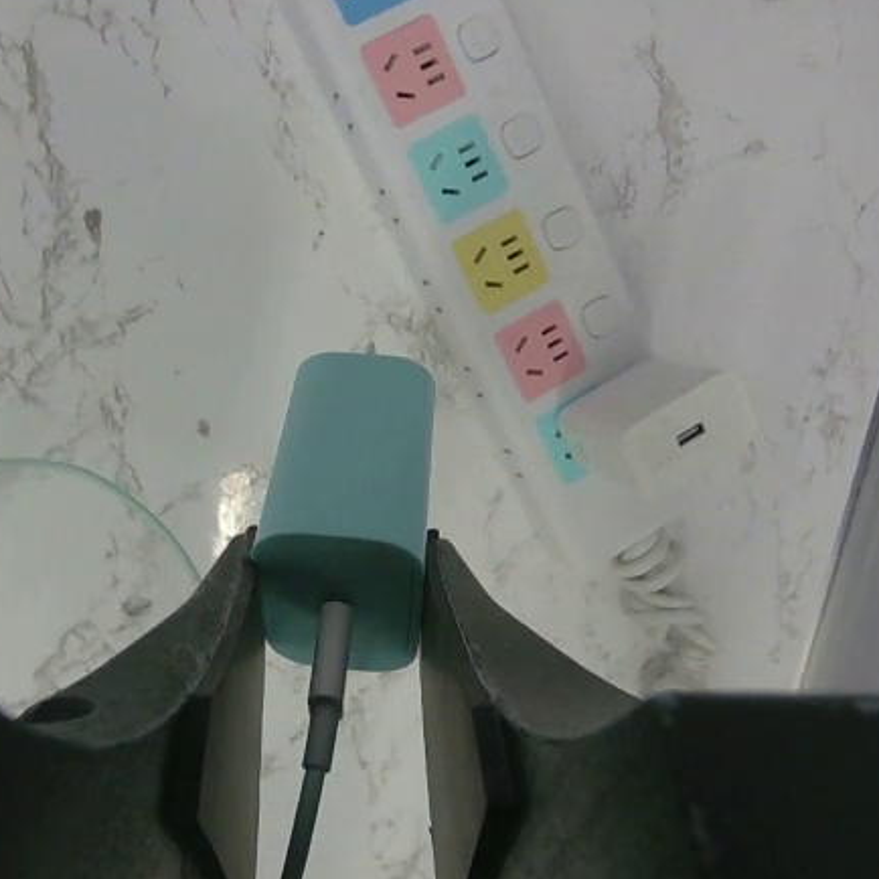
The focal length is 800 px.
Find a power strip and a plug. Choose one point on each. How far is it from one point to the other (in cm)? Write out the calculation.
Power strip: at (410, 41), depth ≈ 31.2 cm
Plug: at (667, 424), depth ≈ 29.6 cm
Offset across the image ≈ 17.9 cm
Depth offset = 31.2 - 29.6 = 1.6 cm
Total distance = √(offset across the image² + depth offset²) = √(17.9² + 1.6²) = 18.0 cm
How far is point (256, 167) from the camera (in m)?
0.334
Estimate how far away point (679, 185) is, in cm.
37.8
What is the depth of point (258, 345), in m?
0.343
